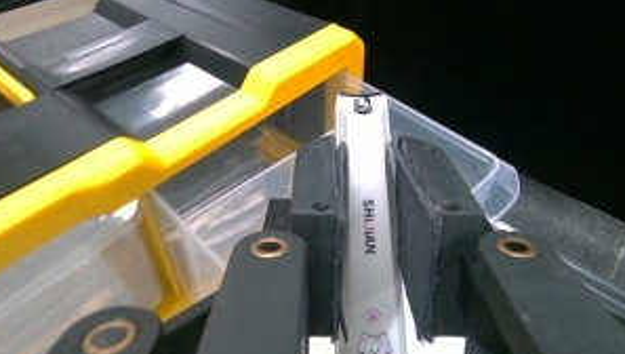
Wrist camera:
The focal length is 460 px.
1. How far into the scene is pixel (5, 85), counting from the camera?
about 20.4 cm
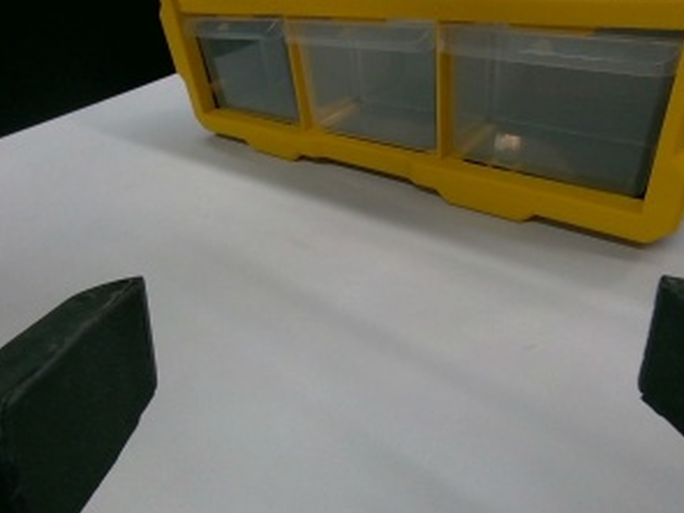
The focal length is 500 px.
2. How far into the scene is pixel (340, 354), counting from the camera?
about 22.7 cm
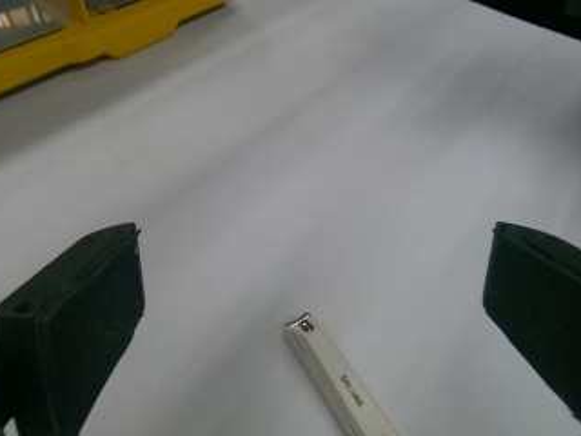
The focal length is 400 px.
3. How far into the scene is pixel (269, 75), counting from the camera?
about 27.4 cm
